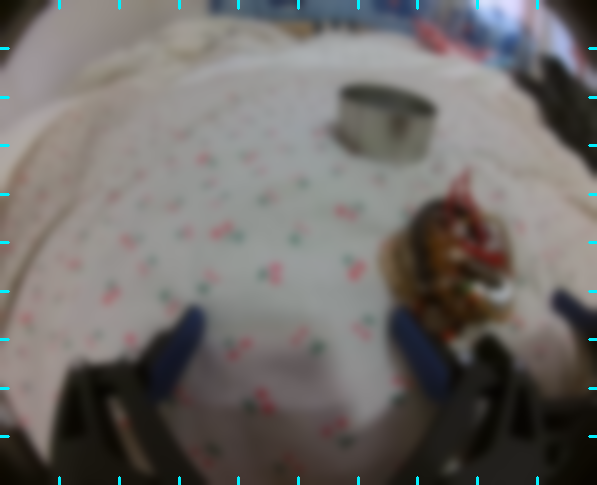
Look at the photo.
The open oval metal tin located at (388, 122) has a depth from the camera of 6.2 in.
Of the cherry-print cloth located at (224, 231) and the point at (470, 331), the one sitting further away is the cherry-print cloth located at (224, 231).
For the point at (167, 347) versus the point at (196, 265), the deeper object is the point at (196, 265).
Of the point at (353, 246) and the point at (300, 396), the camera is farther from the point at (353, 246).
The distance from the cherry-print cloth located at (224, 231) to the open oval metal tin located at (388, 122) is 5.9 in.
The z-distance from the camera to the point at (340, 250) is 5.1 in.
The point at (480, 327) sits 3.7 in from the camera.
